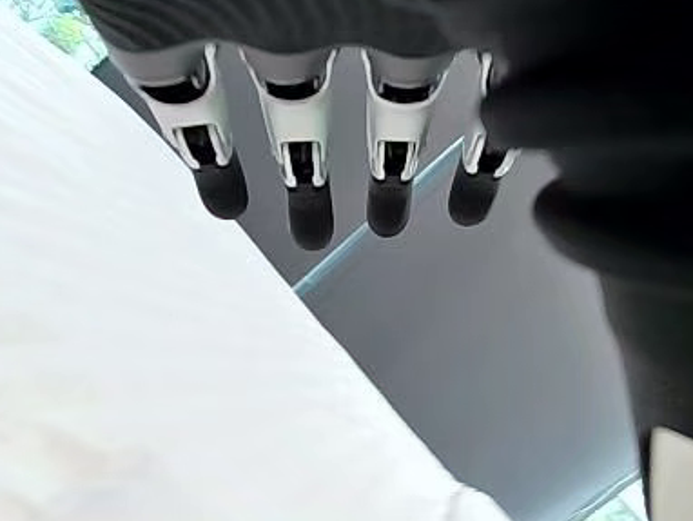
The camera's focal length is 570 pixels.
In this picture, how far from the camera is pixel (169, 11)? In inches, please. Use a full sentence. In camera coordinates, pixel (169, 11) has a depth of 3.1 in.
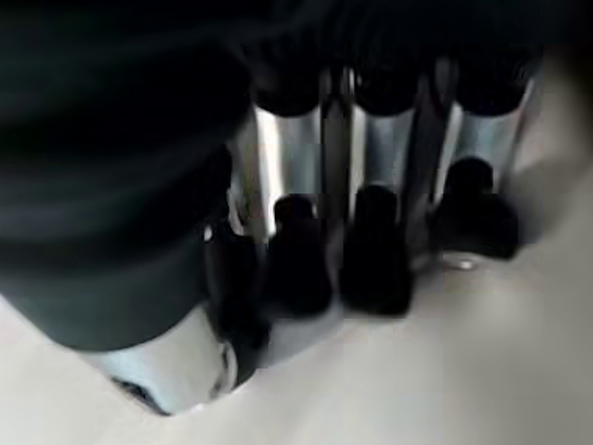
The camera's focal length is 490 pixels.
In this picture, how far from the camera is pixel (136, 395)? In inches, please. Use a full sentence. In camera coordinates, pixel (136, 395) has a depth of 4.1 in.
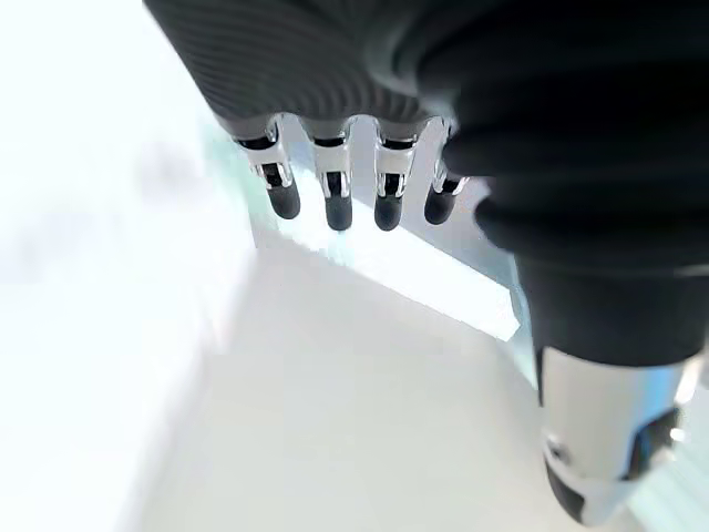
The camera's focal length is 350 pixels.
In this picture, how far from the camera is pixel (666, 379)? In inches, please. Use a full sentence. In camera coordinates, pixel (666, 379) has a depth of 2.4 in.
